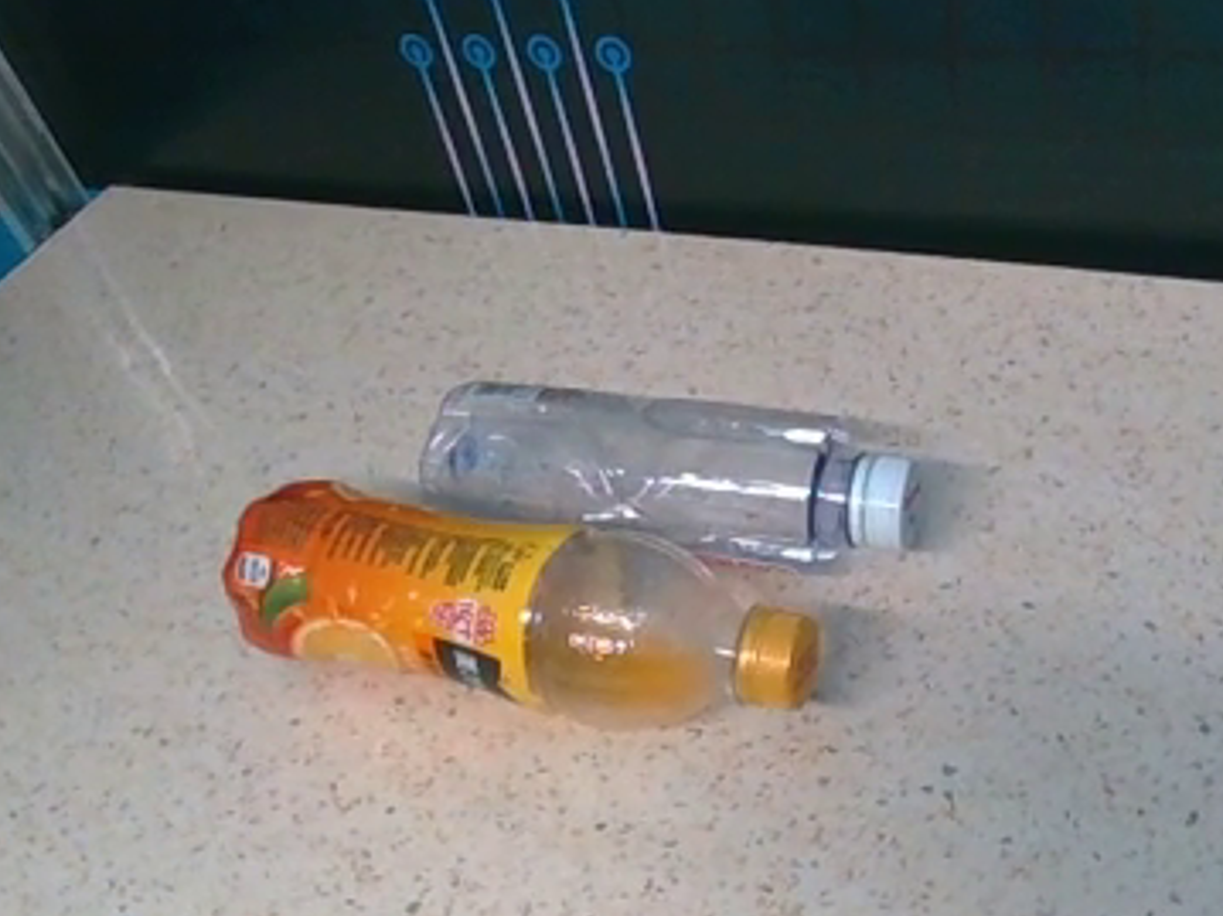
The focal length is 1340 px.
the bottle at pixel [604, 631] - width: 55 mm
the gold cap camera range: 401 mm
